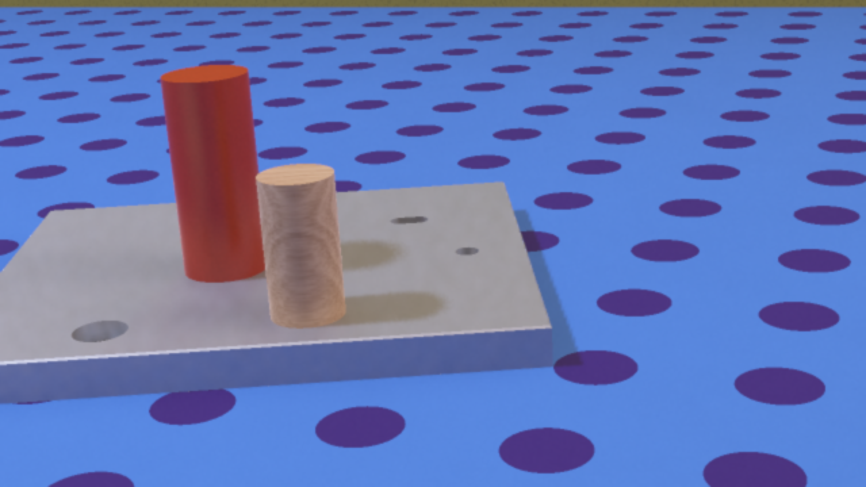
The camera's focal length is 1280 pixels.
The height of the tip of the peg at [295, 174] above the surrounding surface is 35 millimetres.
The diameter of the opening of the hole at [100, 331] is 13 millimetres.
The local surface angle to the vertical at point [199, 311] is 90°.
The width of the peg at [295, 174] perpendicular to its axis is 18 millimetres.
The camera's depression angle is 19°.
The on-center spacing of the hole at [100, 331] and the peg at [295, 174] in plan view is 49 millimetres.
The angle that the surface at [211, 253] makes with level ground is 90°.
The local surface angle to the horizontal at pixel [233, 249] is 90°.
